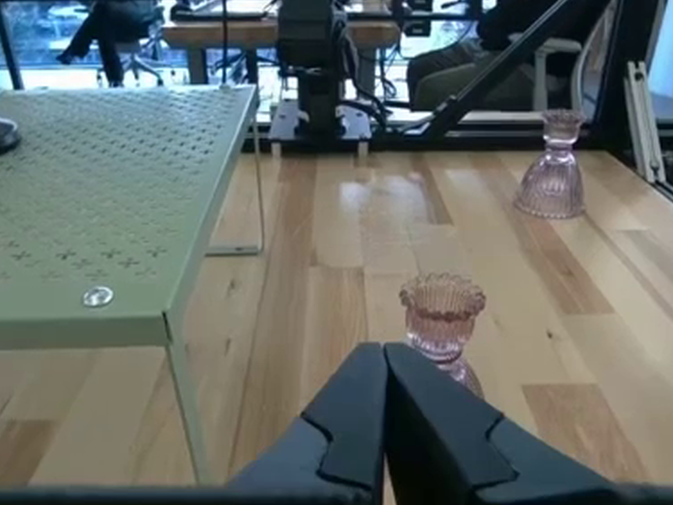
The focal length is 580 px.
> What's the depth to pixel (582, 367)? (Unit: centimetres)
about 38.0 centimetres
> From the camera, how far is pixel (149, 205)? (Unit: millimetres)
about 260 millimetres
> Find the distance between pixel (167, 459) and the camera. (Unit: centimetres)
about 31.3 centimetres
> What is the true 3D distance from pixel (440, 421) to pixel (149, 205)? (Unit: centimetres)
about 21.5 centimetres
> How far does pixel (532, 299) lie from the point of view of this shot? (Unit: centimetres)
about 45.6 centimetres
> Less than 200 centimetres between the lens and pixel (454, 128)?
yep
